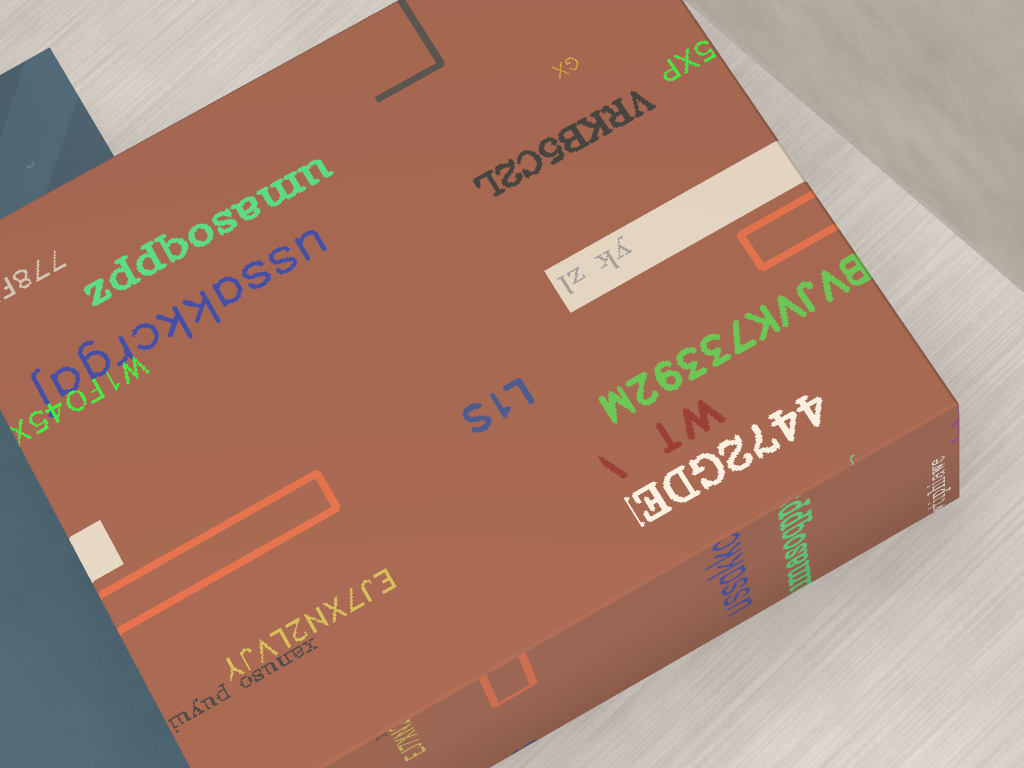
the spot at pixel (x=486, y=204) range from camera: 79.0 centimeters
camera range to the spot at pixel (x=1020, y=182): 113.2 centimeters
depth diff the spot at pixel (x=1013, y=34) - the spot at pixel (x=1019, y=682): 25.2 centimeters
Euclidean distance the spot at pixel (x=1013, y=34) to the spot at pixel (x=425, y=232): 32.2 centimeters
measured depth of the spot at pixel (x=318, y=345): 78.1 centimeters
